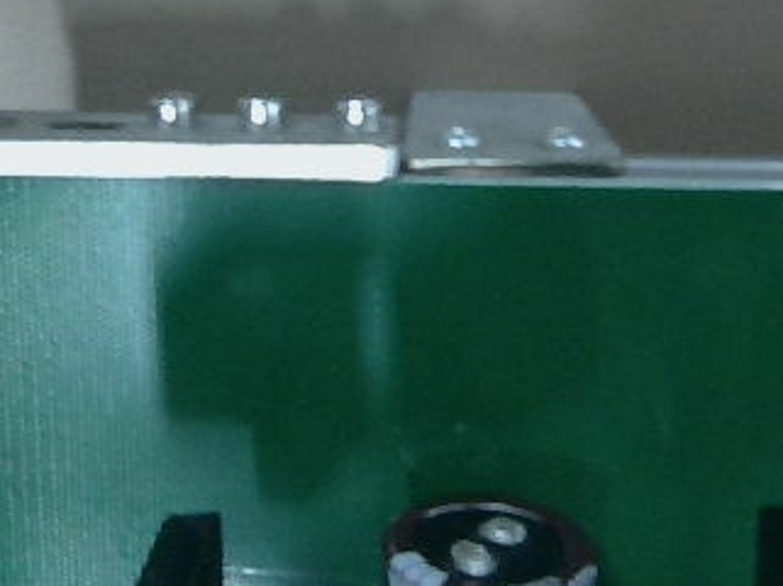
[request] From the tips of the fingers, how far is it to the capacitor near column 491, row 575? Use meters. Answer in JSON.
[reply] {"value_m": 0.005}
